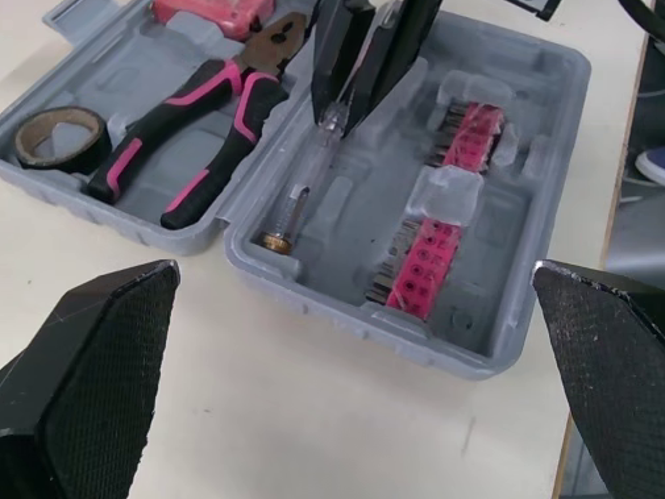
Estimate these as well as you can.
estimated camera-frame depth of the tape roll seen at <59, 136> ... 24 cm
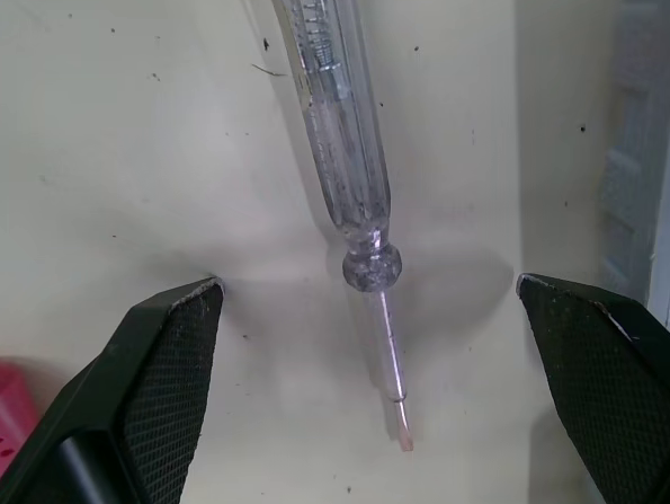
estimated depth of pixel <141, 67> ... 8 cm
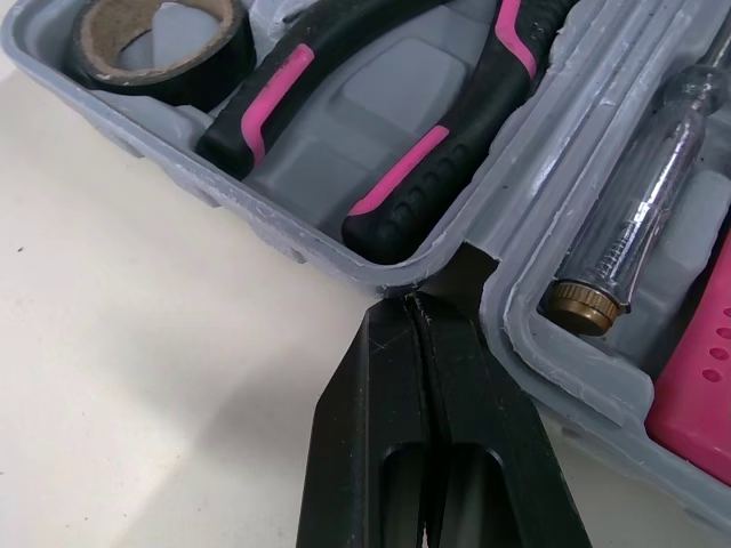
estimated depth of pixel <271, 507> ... 9 cm
